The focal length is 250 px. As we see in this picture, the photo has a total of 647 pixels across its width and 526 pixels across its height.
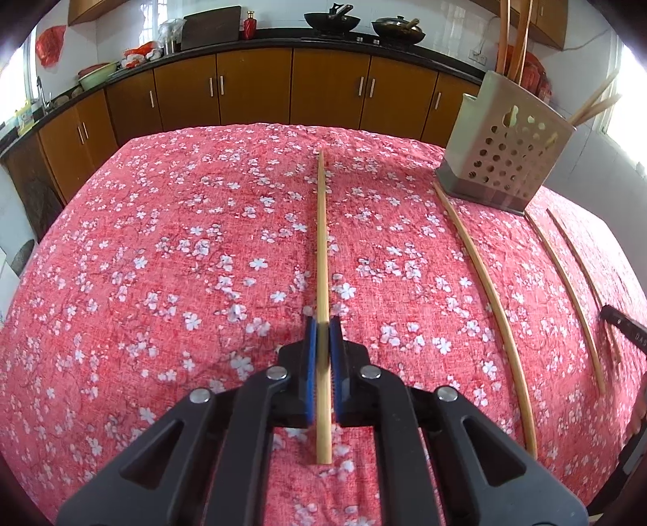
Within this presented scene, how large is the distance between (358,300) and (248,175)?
155mm

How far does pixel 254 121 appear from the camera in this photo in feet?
3.70

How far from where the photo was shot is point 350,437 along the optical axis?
95mm

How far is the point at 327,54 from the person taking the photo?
2.822ft

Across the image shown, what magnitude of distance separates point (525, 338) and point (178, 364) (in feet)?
0.74

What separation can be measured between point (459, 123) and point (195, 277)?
27.6 cm

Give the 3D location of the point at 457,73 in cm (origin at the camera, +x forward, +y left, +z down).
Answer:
(88.8, -72.6, -102.2)

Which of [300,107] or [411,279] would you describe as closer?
[411,279]

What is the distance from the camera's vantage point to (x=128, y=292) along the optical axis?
0.419ft

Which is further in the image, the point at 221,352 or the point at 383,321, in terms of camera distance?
the point at 383,321

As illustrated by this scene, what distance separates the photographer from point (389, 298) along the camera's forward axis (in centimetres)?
14.7

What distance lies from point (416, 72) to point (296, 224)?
1.30 metres

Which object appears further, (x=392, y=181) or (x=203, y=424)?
(x=392, y=181)

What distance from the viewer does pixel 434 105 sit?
3.493ft

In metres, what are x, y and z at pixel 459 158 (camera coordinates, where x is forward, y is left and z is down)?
(0.208, -0.139, -0.107)

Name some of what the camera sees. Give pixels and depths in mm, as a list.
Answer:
- beige plastic chopstick holder [511, 155]: 180 mm
- red tablecloth [162, 250]: 151 mm
- table run brown cabinets [258, 85]: 965 mm

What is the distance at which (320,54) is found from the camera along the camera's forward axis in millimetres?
859

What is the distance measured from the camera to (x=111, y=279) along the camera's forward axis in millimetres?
131
